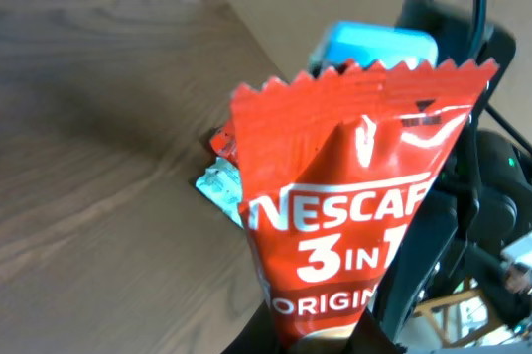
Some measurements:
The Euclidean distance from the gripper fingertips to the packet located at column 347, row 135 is 5.9 centimetres.
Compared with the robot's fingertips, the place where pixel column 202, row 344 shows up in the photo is lower.
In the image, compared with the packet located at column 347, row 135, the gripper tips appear lower.
